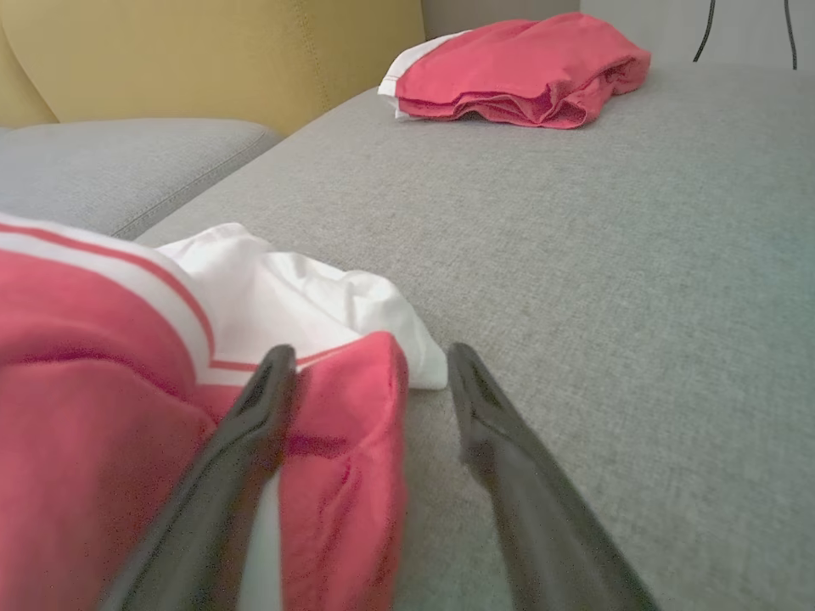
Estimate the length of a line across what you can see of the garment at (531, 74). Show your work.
Real size: about 20.1 cm
Opposite edges: (379, 93), (649, 61)
Size in pixels = sqrt((649 - 379)^2 + (93 - 61)^2) = 272 px
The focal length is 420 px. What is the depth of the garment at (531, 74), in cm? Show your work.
Depth = focal length * real size / size in pixels = 420 * 20.1 / 272 = 31.0 cm
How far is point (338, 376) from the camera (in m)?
0.10
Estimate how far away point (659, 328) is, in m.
0.15
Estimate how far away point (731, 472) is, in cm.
11.7
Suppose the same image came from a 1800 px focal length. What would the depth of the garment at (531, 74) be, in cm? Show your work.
Depth = focal length * real size / size in pixels = 1800 * 20.1 / 272 = 133.0 cm
